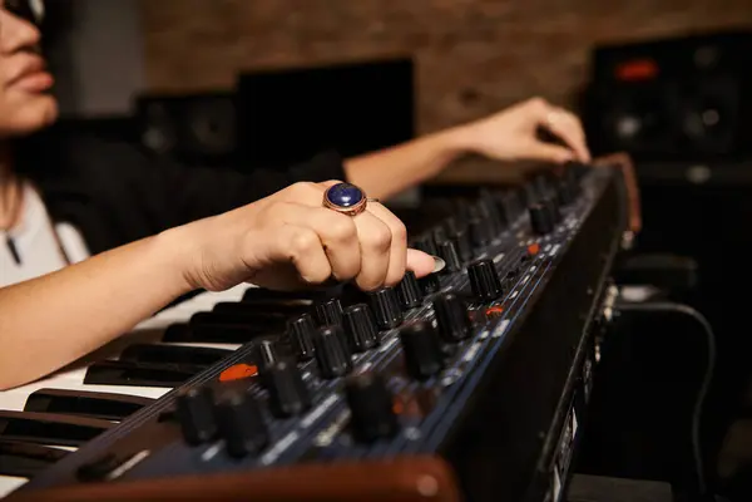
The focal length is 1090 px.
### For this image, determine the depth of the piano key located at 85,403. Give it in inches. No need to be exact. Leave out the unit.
28

